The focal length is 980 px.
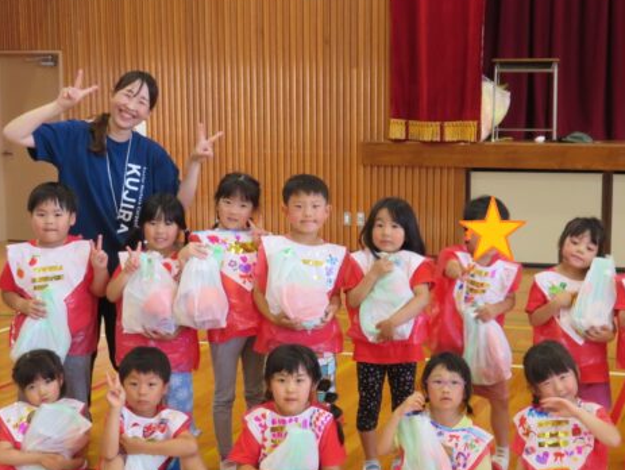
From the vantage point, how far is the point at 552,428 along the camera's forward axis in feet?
9.81

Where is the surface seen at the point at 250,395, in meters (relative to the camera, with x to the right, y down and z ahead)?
(-0.24, 0.61, 3.74)

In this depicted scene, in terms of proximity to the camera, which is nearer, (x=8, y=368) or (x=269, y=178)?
(x=8, y=368)

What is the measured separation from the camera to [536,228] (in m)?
8.20

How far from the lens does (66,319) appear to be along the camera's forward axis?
358 centimetres

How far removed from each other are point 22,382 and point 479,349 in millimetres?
1572

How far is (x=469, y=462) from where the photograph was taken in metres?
3.07

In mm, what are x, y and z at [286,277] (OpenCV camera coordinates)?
(-88, 148, 3422)

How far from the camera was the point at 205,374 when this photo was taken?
5.29 metres

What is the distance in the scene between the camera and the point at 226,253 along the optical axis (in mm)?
3587

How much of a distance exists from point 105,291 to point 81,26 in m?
6.71

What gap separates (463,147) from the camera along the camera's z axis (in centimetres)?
832

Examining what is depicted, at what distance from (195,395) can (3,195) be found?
625cm

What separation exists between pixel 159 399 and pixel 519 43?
6.52 metres

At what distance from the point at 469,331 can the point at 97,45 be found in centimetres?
710

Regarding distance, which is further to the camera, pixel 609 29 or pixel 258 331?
pixel 609 29

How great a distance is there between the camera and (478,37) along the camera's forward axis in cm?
831

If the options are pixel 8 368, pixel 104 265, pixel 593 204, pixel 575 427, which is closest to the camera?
pixel 575 427

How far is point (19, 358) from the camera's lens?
3.47 metres

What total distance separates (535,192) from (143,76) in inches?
203

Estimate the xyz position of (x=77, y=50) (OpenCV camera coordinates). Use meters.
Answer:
(-2.28, -1.79, 9.82)

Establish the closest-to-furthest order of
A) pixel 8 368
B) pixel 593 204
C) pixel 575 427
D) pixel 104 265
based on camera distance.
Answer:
pixel 575 427
pixel 104 265
pixel 8 368
pixel 593 204
